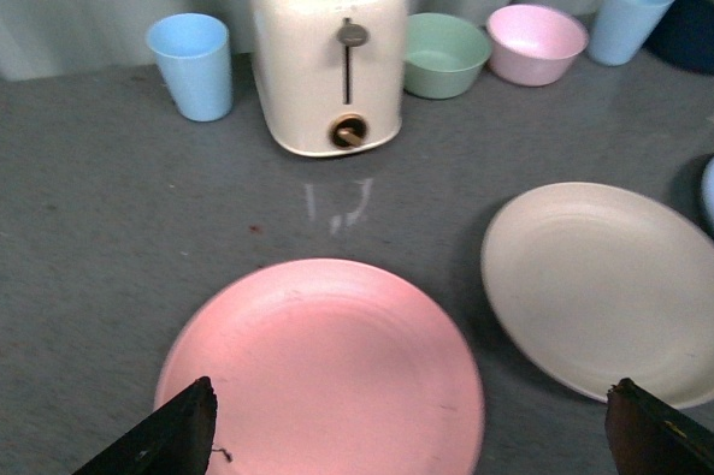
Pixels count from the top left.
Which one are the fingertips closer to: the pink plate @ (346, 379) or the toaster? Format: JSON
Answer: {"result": "pink plate"}
